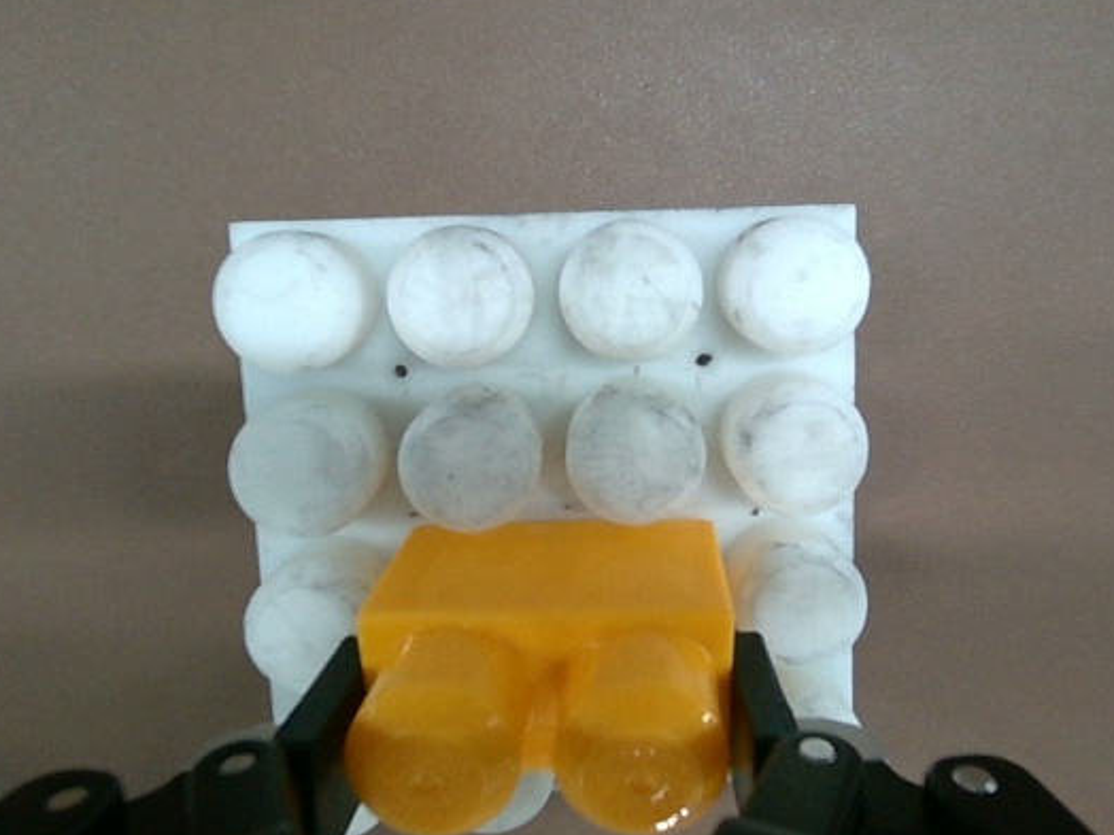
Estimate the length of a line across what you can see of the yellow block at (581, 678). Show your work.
True size: about 5.8 cm
Edges: (370, 678), (728, 678)
Apparent size = 728 - 370 = 358 px
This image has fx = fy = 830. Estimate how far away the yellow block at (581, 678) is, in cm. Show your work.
Depth = focal length * true size / apparent size = 830 * 5.8 / 358 = 13.4 cm
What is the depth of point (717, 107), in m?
0.169
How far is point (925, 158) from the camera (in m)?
0.171
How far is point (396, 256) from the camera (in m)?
0.167
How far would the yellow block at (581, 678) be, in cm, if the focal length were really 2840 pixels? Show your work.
Depth = focal length * true size / apparent size = 2840 * 5.8 / 358 = 46.0 cm
